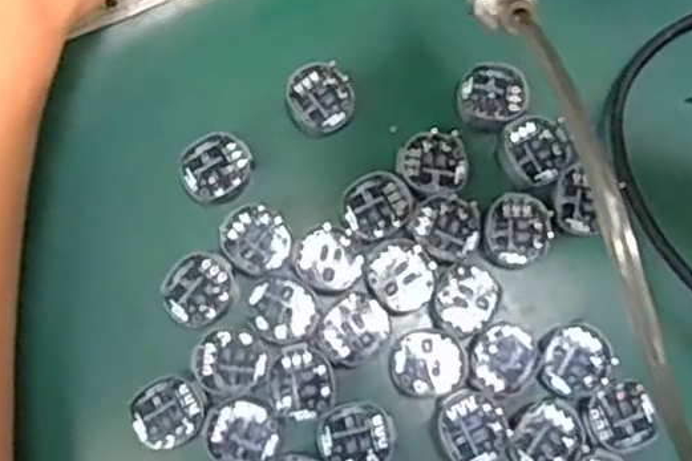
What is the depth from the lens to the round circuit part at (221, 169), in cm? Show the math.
Opposite edges: (180, 168), (254, 168)
Physical size across the view ≈ 3.0 cm
Size in the image = 254 - 180 = 74 px
Focal length ≈ 870 px
Distance from the camera = focal length · physical size / size in the image = 870 · 3.0 / 74 = 35.3 cm
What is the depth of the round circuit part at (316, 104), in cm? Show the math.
Opposite edges: (320, 62), (320, 137)
Physical size across the view ≈ 3.1 cm
Size in the image = 137 - 62 = 75 px
Distance from the camera = focal length · physical size / size in the image = 870 · 3.1 / 75 = 36.0 cm
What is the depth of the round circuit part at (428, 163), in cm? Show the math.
Opposite edges: (395, 163), (469, 163)
Physical size across the view ≈ 3.0 cm
Size in the image = 469 - 395 = 74 px
Distance from the camera = focal length · physical size / size in the image = 870 · 3.0 / 74 = 35.3 cm
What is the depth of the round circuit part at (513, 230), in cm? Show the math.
Opposite edges: (516, 192), (516, 269)
Physical size across the view ≈ 3.1 cm
Size in the image = 269 - 192 = 77 px
Distance from the camera = focal length · physical size / size in the image = 870 · 3.1 / 77 = 35.0 cm
